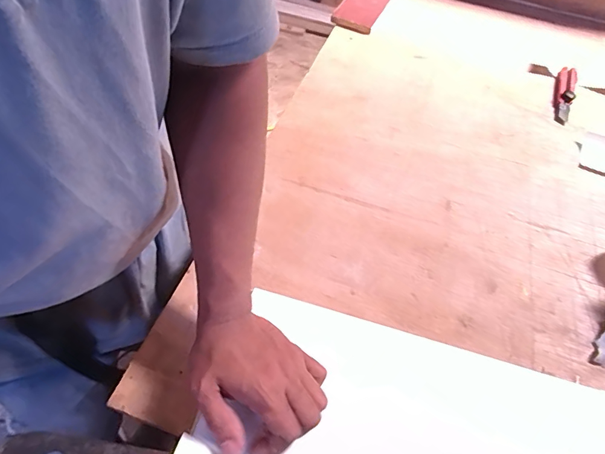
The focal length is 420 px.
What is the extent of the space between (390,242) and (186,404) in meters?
0.300

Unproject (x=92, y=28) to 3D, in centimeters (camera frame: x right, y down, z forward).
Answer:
(-9.0, -8.5, 17.8)

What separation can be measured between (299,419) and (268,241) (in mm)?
227

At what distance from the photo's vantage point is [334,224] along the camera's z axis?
1.791 ft

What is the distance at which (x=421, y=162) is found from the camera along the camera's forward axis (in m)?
0.630

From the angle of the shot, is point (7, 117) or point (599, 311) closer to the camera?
point (7, 117)

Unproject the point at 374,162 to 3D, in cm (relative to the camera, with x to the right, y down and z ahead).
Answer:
(10.9, -9.8, 62.8)

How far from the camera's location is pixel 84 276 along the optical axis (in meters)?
0.336

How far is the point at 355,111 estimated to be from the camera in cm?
68.4

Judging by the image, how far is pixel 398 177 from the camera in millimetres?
608

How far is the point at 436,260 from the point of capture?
1.707ft

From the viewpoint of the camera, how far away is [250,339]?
37.5 cm

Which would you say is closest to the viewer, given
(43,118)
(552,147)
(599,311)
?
(43,118)

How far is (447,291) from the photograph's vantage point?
0.495 metres

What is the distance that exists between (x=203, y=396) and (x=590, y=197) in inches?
23.79

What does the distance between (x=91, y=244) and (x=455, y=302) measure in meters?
0.388

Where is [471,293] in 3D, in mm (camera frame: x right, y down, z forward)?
(202, 80, 497)

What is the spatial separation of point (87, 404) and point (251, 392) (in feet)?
1.249

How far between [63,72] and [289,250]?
0.356 metres

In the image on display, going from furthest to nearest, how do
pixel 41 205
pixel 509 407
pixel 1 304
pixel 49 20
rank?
pixel 509 407 → pixel 1 304 → pixel 41 205 → pixel 49 20

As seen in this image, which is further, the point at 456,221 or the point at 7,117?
the point at 456,221

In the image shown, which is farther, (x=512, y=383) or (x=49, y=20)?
(x=512, y=383)

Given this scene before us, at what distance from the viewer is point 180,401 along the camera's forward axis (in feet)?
1.309
